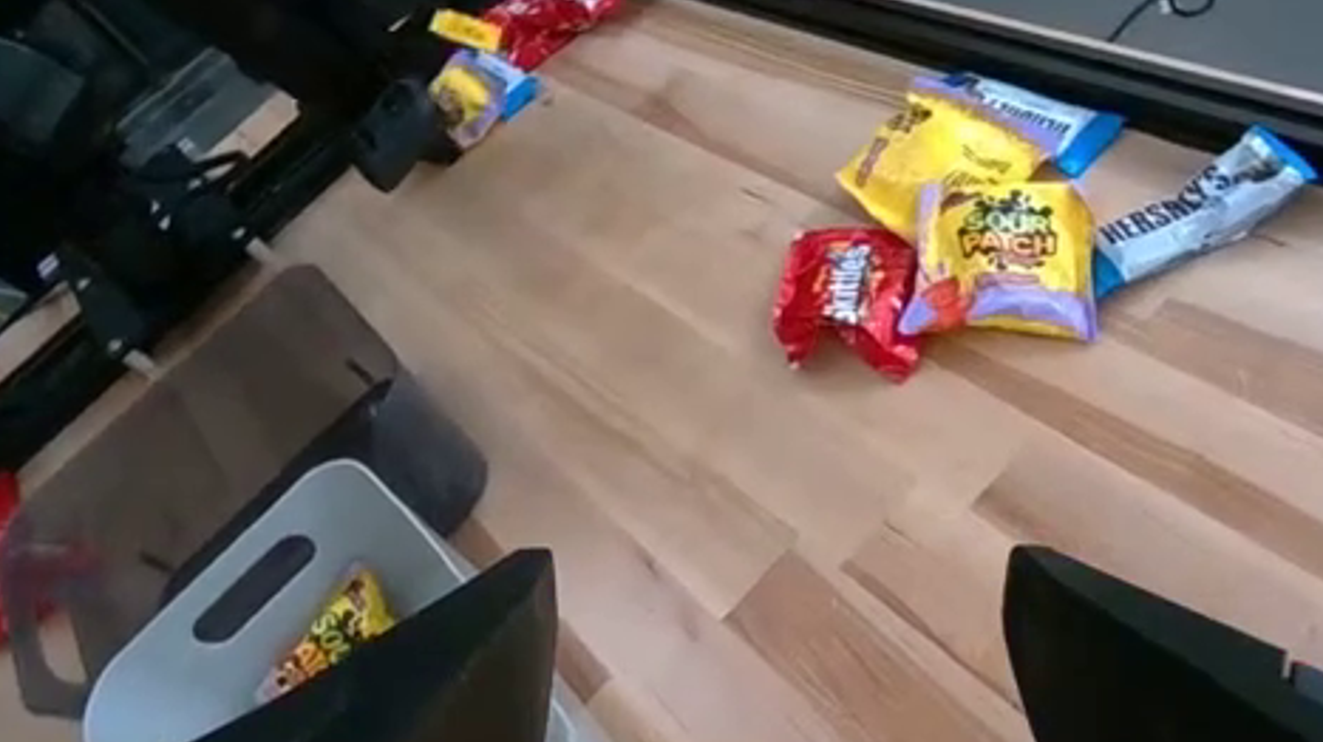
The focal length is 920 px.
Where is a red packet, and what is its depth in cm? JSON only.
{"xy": [842, 290], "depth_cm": 39.0}
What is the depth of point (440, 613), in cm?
8.6
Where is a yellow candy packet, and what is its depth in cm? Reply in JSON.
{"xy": [1007, 233], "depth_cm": 37.4}
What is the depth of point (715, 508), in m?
0.38
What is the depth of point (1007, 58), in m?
0.43
